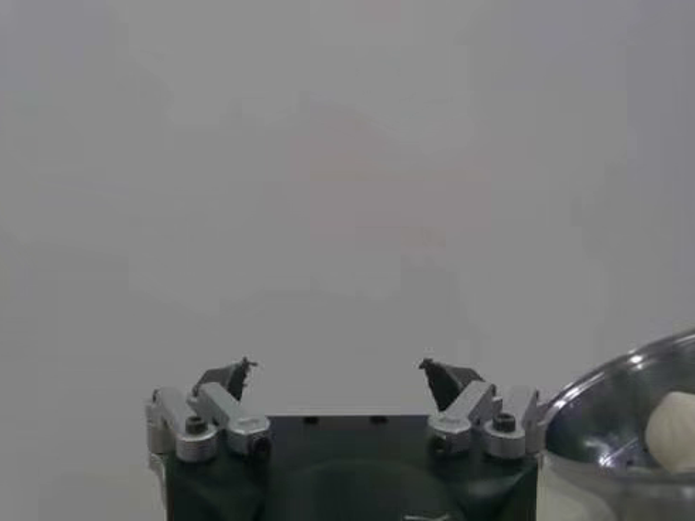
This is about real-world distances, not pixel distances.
Between point x=146, y=37 and point x=483, y=21, the distance is 48.8 cm.
The distance from the camera to point x=146, y=37 is 61.3 cm.
Looking through the camera, point x=483, y=21 is about 70.8 cm away.
Point x=634, y=300 sits 72.3 cm from the camera.
The camera sees point x=278, y=351 at a depth of 63.8 cm.
